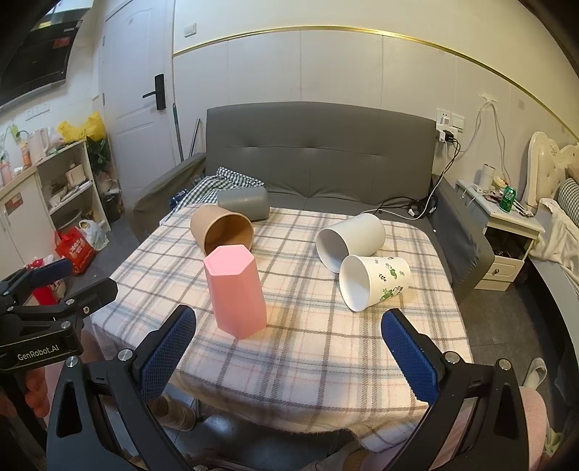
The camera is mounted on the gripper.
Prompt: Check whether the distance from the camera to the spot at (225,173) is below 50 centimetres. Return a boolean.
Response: False

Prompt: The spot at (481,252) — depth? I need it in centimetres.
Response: That's 48.7 centimetres.

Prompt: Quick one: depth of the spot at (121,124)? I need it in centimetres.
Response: The spot at (121,124) sits about 120.2 centimetres away.

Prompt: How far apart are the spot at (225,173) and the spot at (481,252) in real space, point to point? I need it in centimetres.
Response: 113.5 centimetres

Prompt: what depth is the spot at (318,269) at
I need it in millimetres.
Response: It's 343 millimetres away.

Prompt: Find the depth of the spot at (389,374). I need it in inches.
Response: Looks like 7.8 inches.

